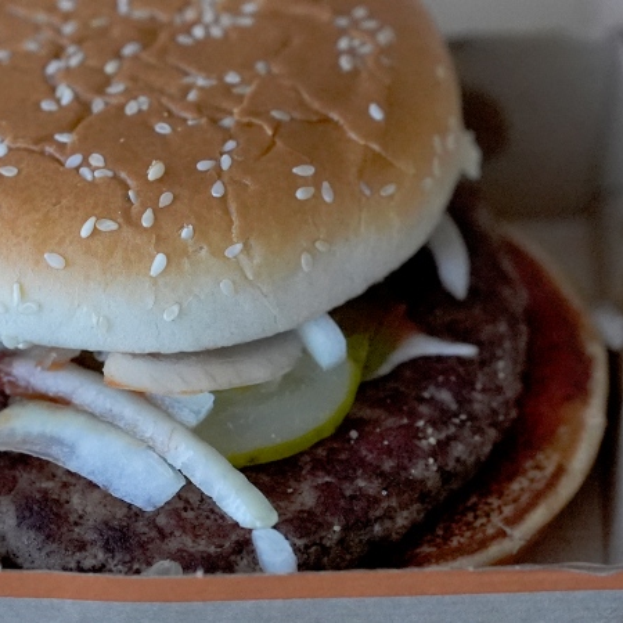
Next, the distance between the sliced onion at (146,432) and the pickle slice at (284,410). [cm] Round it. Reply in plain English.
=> It comes to 2cm.
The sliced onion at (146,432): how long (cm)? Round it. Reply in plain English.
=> Looks like 5cm.
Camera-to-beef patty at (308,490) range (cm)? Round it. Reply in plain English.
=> Its depth is about 23cm.
